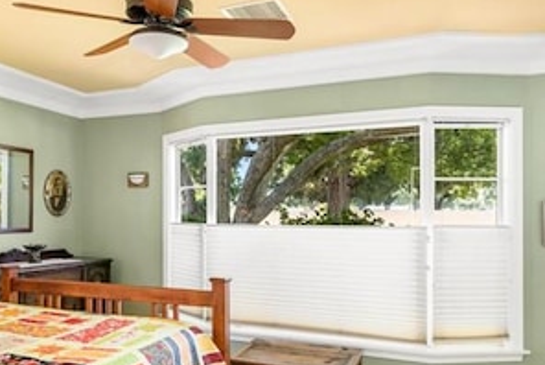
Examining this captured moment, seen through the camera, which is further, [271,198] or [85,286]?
[271,198]

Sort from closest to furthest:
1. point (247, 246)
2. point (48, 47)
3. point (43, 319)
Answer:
1. point (43, 319)
2. point (48, 47)
3. point (247, 246)

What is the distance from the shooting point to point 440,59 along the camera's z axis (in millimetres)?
3892

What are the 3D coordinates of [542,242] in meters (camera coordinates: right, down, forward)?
(1.94, 0.45, 3.91)

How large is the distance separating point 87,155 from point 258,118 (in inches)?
82.6

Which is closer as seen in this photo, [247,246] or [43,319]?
[43,319]

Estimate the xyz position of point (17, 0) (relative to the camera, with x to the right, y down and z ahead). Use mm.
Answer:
(-1498, -1055, 2891)

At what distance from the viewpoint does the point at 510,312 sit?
3.89 m

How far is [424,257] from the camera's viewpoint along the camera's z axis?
3.88 meters

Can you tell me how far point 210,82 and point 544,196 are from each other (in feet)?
9.04

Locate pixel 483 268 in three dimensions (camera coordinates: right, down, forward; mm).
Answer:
(1536, 646, 3917)

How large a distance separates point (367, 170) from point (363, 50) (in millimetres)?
911

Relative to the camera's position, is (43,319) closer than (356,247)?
Yes

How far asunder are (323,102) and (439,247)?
4.70 feet

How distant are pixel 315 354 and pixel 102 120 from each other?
10.6ft

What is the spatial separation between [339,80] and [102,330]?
268 cm

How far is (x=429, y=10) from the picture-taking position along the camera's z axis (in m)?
3.29

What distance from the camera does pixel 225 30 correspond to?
2.47 metres

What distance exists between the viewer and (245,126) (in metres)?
4.40

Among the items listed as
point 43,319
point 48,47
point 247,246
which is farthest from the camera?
point 247,246

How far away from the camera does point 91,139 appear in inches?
209

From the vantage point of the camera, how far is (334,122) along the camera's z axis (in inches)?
163

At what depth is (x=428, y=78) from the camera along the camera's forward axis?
3.93 metres
